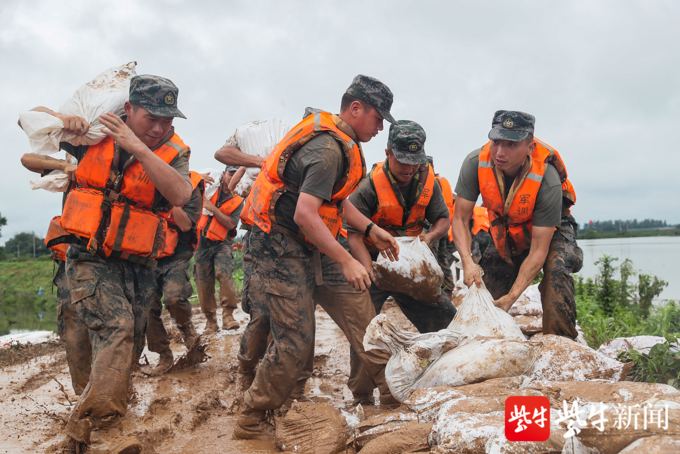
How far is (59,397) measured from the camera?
149 inches

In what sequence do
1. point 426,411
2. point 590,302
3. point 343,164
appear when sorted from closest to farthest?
point 426,411, point 343,164, point 590,302

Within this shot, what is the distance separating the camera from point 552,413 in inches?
76.3

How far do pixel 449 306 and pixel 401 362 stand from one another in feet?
3.67

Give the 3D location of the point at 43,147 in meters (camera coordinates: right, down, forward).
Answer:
(-1.67, -0.45, 2.69)

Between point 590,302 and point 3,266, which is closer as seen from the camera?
point 590,302

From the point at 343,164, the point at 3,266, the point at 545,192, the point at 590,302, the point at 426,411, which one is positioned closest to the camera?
the point at 426,411

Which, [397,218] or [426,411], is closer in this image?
[426,411]

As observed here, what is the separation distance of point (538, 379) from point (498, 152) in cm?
158

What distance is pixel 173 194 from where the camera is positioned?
9.25 feet

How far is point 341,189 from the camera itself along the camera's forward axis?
9.18ft

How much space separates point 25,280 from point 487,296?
19391mm

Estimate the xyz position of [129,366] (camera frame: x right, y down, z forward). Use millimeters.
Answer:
(-1144, 757, 2584)

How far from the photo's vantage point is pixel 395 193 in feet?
12.3

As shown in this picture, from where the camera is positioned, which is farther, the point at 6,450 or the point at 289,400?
the point at 289,400

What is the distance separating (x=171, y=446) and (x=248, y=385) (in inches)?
42.9

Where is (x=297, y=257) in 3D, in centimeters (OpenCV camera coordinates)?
(-25, 18, 282)

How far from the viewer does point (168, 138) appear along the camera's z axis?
3107 mm

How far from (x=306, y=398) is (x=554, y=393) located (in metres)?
1.97

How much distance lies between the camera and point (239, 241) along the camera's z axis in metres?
12.9

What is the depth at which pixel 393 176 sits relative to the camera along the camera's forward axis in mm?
3754

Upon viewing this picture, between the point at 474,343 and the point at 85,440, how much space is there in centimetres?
209

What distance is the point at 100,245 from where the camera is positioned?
2799mm
